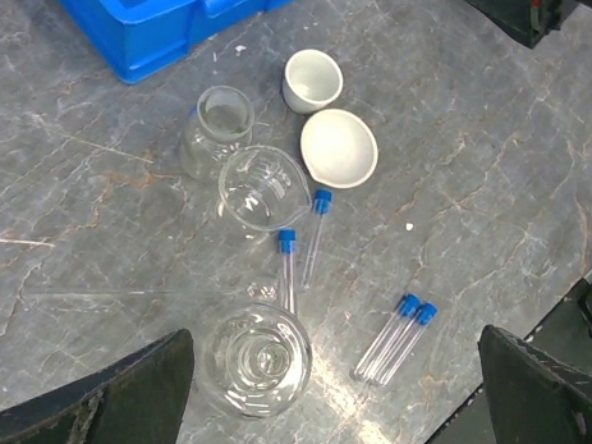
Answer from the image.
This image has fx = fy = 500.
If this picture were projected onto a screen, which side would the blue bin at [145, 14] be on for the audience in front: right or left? left
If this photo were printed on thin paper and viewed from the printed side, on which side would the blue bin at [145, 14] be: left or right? left
